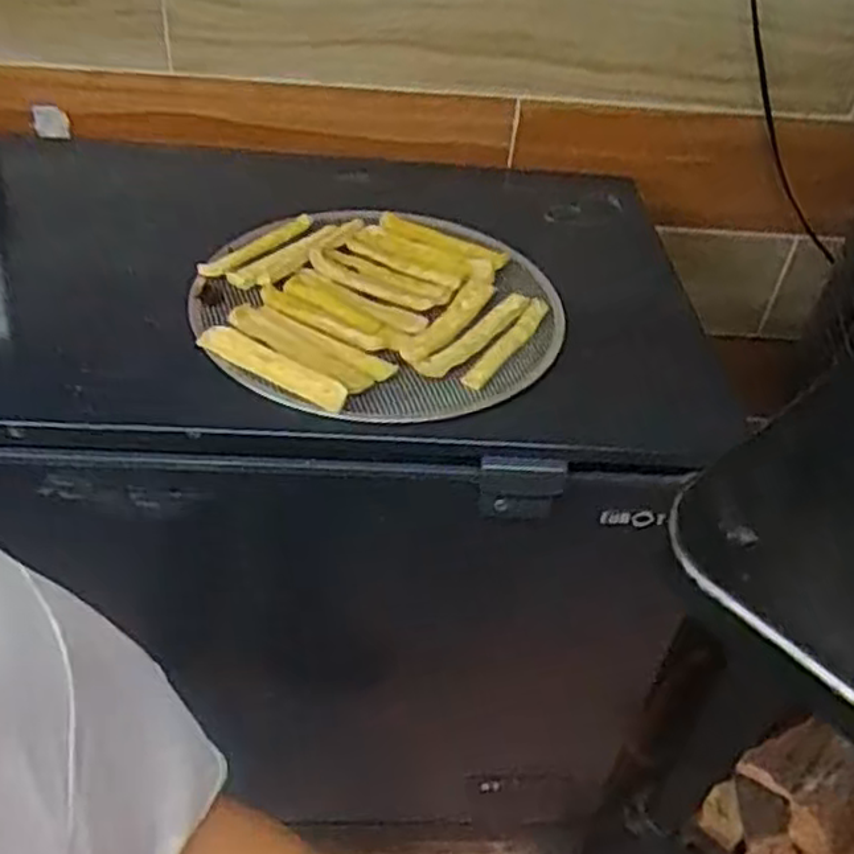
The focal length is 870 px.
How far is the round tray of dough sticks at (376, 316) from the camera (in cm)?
94.3
